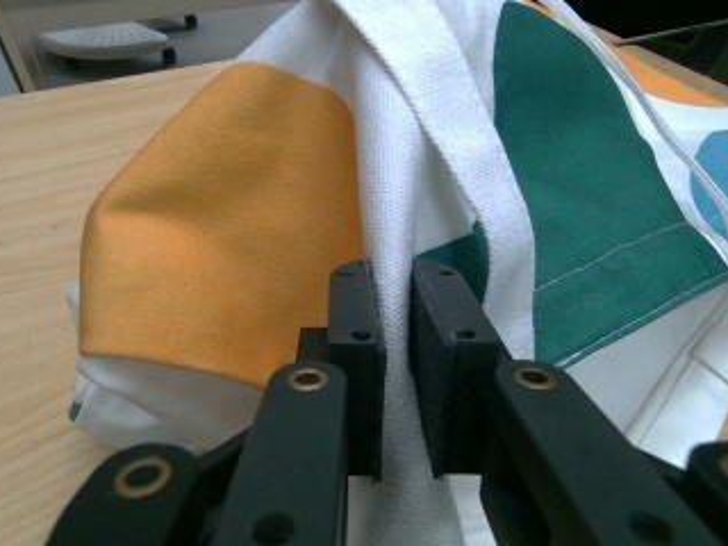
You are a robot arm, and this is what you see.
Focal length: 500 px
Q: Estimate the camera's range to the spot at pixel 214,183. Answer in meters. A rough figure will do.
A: ~0.14 m
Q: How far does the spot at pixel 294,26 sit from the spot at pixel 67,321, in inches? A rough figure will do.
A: ~9 in
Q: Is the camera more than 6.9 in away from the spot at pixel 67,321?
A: yes
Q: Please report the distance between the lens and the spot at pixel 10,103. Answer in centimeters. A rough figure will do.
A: ~42 cm
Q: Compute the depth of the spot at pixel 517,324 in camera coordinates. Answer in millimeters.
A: ~121 mm
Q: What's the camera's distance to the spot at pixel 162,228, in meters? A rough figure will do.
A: ~0.14 m
